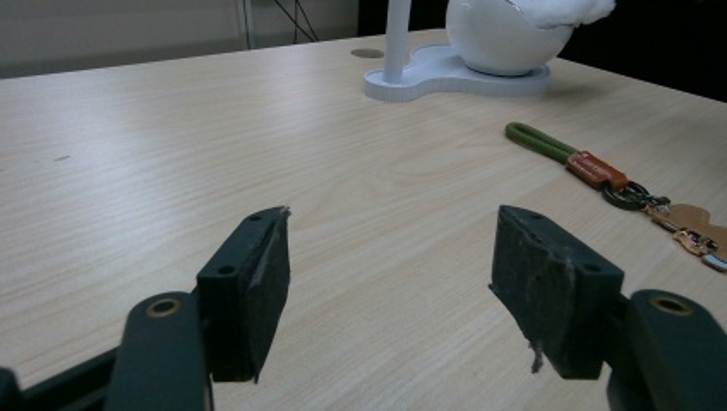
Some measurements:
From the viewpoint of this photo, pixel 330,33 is 174.8cm away.
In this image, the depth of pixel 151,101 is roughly 33.1cm.
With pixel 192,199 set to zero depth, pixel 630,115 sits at 15.9cm.
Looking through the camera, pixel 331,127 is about 31.0cm away.
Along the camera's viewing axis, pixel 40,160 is 24.3cm out.
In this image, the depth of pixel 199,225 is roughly 20.1cm.
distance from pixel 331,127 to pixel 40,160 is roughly 20.1cm
